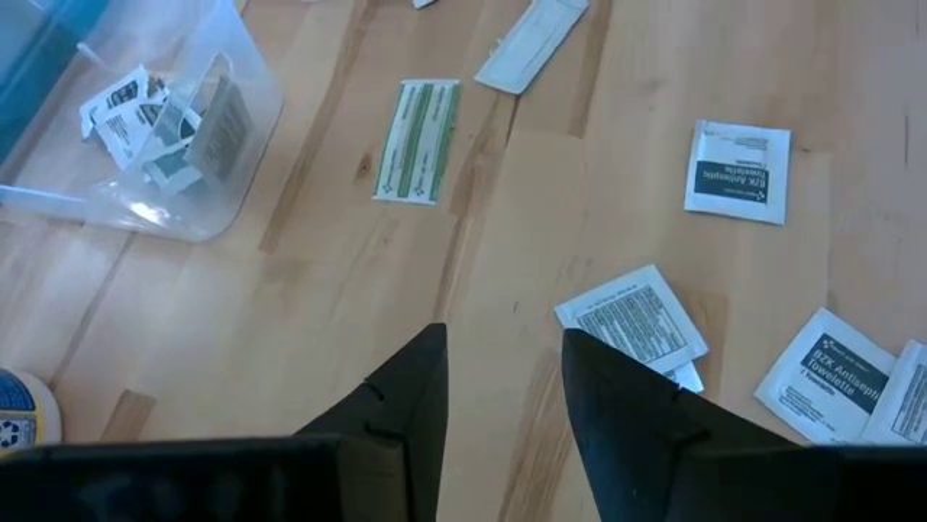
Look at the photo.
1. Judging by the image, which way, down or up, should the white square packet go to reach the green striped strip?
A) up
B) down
A
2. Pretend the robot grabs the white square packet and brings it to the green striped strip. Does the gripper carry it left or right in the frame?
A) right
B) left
B
